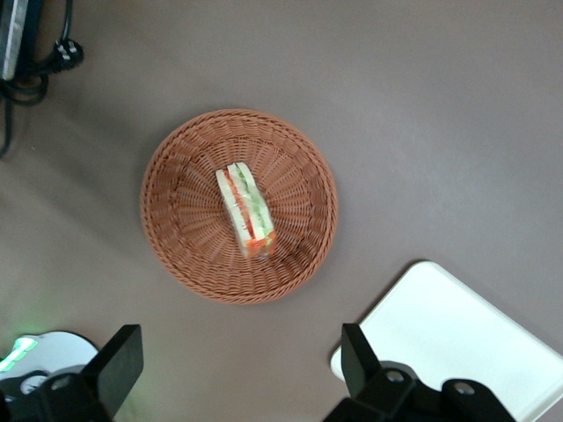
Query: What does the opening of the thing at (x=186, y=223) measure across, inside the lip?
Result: About 0.27 m.
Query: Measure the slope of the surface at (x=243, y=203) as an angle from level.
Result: About 53 deg.
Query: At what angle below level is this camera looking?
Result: About 78 deg.
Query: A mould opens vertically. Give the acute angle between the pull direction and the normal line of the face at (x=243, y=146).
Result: About 2 deg.
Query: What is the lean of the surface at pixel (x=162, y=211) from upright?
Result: About 32 deg.
